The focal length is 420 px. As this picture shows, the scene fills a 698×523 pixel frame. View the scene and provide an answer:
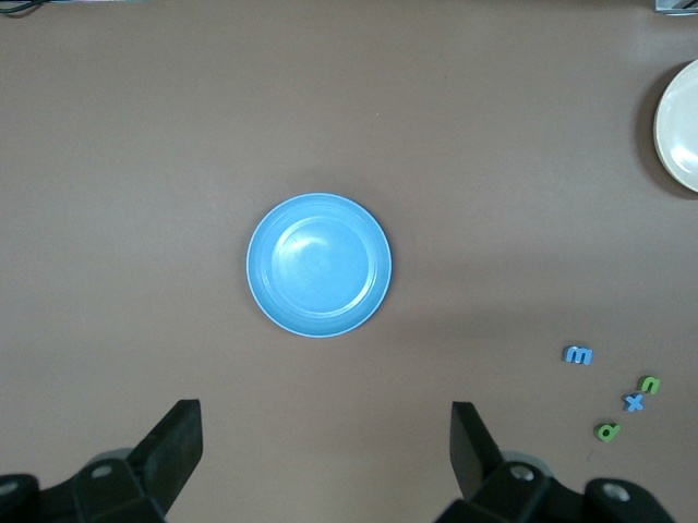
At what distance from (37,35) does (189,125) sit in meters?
0.237

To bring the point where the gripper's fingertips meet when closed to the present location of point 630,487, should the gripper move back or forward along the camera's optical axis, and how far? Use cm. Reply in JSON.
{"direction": "back", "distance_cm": 6.8}

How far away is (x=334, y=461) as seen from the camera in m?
0.628

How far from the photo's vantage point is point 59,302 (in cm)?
60.0

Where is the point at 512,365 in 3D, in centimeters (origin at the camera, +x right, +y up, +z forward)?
(23.7, -14.8, 62.7)

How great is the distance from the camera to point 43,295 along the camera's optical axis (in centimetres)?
59.9

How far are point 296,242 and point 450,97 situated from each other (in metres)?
0.302

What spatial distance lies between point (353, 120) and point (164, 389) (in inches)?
18.74

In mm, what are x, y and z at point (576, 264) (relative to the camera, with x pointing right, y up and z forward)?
(330, 3, 620)

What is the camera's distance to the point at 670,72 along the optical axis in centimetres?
60.8

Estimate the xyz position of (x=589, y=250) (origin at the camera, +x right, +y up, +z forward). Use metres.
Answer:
(0.350, 0.024, 0.620)

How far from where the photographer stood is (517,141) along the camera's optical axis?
0.607 m

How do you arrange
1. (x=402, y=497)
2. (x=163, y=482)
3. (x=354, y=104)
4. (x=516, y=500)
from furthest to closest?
(x=402, y=497), (x=354, y=104), (x=163, y=482), (x=516, y=500)

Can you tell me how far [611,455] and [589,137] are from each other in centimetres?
48.2

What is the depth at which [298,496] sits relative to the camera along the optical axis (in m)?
0.630

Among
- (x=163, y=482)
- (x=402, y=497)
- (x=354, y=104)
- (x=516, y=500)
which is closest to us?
(x=516, y=500)

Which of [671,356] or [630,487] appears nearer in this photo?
[630,487]

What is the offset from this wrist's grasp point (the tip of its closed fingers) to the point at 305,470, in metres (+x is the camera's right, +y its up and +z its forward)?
(-0.059, -0.243, 0.463)

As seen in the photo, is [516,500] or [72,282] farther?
[72,282]

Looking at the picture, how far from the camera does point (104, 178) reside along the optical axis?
0.592 m

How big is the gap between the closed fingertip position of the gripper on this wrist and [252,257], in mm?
445

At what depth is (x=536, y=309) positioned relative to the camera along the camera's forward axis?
623 millimetres

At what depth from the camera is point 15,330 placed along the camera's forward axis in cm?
60.1

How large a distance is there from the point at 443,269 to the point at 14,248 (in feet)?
2.007

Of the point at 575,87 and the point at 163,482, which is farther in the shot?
the point at 575,87

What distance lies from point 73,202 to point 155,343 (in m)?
0.231

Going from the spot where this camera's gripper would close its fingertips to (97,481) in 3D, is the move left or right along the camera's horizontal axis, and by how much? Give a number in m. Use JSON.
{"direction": "left", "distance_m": 0.051}
